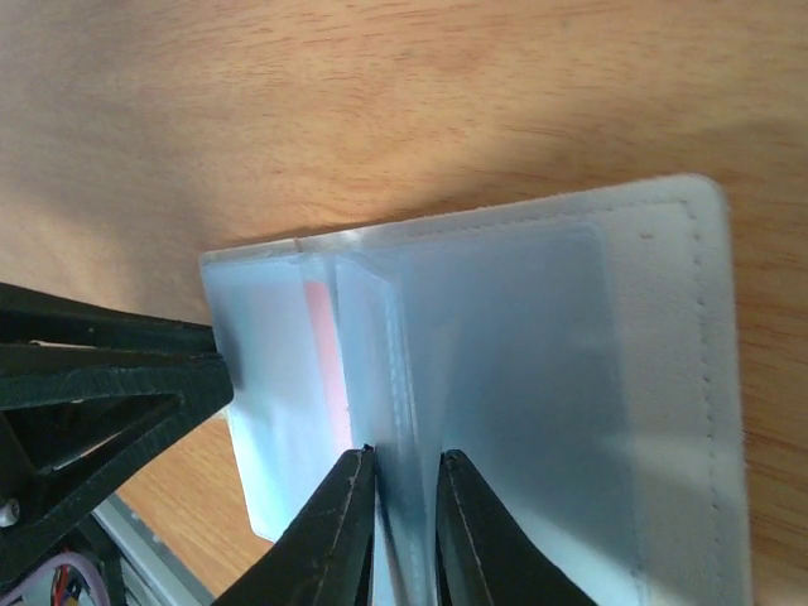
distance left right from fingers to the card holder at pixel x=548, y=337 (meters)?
Right by 0.027 m
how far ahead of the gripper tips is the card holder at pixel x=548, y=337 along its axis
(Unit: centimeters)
1.1 cm
